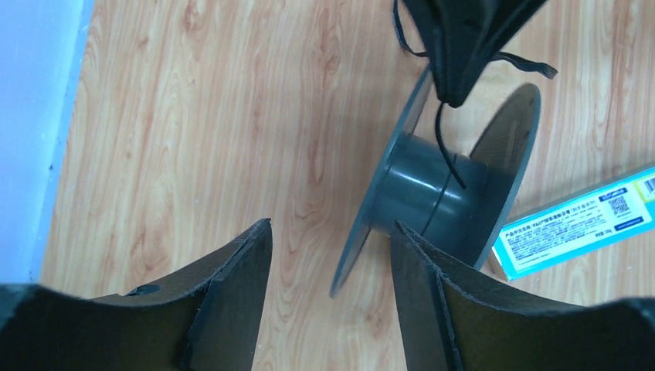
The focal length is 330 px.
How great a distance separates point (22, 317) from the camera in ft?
0.109

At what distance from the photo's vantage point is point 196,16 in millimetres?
422

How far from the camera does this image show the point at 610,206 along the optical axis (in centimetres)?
29.0

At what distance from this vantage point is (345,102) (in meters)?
0.380

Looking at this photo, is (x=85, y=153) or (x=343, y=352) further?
(x=85, y=153)

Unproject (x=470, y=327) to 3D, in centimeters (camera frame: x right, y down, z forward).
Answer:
(2.6, 2.7, 6.4)

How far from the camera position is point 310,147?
1.256 ft

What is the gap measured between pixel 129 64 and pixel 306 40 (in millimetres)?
238

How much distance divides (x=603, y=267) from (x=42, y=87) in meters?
0.687

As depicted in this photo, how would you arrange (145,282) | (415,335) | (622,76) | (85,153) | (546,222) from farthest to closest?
1. (85,153)
2. (145,282)
3. (622,76)
4. (546,222)
5. (415,335)

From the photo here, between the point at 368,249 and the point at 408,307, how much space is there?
25.1 centimetres

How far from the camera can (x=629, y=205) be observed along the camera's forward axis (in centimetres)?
28.7

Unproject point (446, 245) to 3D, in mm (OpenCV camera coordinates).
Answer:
(74, 37, 219)

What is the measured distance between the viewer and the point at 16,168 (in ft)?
1.361

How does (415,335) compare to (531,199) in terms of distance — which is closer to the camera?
(415,335)

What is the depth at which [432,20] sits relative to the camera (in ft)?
0.493

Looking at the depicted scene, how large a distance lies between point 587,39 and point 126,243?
0.571 metres

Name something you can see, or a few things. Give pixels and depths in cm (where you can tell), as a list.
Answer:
- spool (417,194): 22.0 cm
- cable (441,144)
